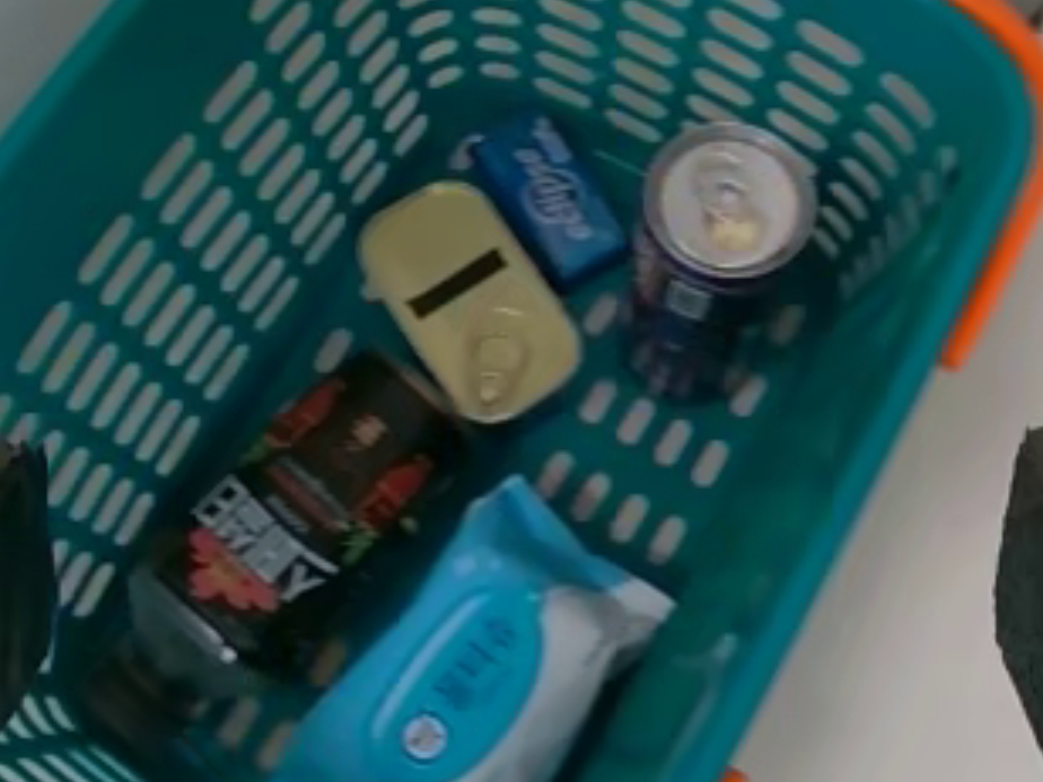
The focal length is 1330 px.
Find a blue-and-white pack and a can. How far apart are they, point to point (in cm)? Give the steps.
Blue-and-white pack: pixel (424, 756), depth ≈ 46.3 cm
Can: pixel (733, 204), depth ≈ 42.9 cm
Offset in the image plane ≈ 21.7 cm
Depth offset = 46.3 - 42.9 = 3.4 cm
Total distance = √(offset in the image plane² + depth offset²) = √(21.7² + 3.4²) = 22.0 cm
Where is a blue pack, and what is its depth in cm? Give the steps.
Position in the image: (529, 170)
Opposite edges: (498, 123), (596, 269)
Span in the image = √((596 - 498)² + (269 - 123)²) = 176 px
Real span ≈ 7.9 cm
Depth = focal length × real span / span in the image = 1330 × 7.9 / 176 = 59.7 cm
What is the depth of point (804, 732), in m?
0.393
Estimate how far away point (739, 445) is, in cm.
55.8
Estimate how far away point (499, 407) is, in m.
0.511
